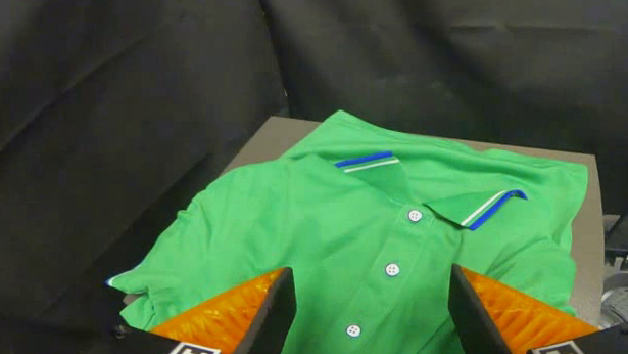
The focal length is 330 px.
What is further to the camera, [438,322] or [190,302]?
[190,302]

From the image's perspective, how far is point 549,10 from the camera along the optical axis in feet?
1.69

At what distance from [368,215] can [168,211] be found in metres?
0.67

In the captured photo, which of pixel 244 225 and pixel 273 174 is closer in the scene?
pixel 244 225

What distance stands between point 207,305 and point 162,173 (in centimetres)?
69.7

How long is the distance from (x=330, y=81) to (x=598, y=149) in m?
0.80

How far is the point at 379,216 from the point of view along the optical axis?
244mm

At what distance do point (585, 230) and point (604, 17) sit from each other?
2.190 feet

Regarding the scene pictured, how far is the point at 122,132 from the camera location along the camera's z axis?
0.63 m

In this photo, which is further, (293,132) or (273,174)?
(293,132)

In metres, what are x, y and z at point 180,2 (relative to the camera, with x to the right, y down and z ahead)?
(-0.319, -0.419, 0.604)

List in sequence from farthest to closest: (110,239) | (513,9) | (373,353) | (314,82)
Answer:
(314,82)
(110,239)
(513,9)
(373,353)

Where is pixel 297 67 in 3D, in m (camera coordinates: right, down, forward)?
(-0.052, -0.332, 0.851)

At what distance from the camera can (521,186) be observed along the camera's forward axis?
0.23 m

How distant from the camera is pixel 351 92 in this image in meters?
0.88

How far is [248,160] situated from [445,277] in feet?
0.87

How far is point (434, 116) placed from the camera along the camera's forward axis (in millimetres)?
854

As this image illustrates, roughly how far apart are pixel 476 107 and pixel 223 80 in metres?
0.65

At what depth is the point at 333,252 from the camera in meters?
0.23

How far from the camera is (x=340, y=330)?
7.27 inches

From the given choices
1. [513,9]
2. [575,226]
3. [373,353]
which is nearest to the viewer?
[373,353]

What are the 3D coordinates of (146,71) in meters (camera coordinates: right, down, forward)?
(-0.371, -0.241, 0.622)

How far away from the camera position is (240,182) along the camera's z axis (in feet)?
1.05
